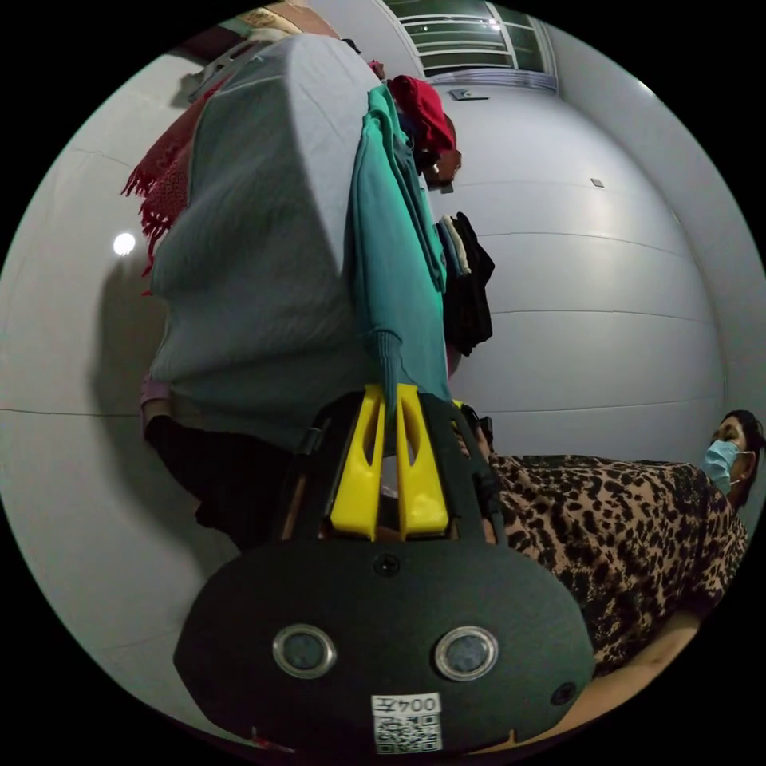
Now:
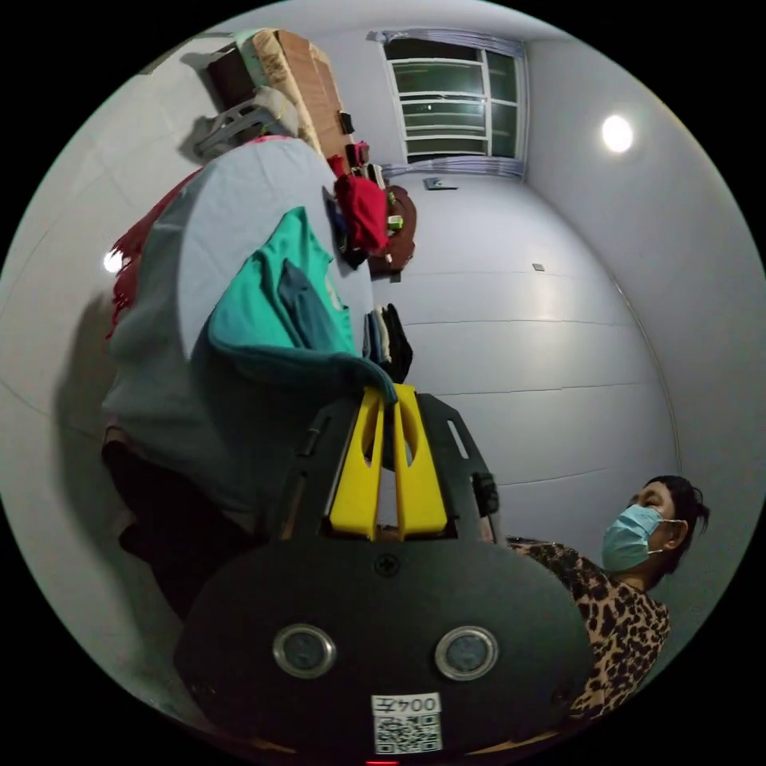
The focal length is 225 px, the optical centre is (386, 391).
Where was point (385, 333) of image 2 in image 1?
[460, 244]
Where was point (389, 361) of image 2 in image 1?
[469, 272]
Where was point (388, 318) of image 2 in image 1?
[461, 228]
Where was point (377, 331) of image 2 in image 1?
[450, 242]
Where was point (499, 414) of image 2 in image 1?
[574, 328]
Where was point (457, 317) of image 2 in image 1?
[520, 226]
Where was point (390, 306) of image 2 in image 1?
[459, 214]
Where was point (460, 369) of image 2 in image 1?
[532, 280]
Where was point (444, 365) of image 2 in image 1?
[515, 276]
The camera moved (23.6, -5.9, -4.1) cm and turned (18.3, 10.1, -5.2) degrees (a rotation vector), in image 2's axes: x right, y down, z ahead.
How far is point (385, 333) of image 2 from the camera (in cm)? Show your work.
Match in image 1: (460, 244)
Lens distortion: too large to triangulate
Depth by eye ≈ 123.0 cm
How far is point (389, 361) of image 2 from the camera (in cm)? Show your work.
Match in image 1: (469, 272)
Lens distortion: too large to triangulate
Depth by eye ≈ 119.4 cm
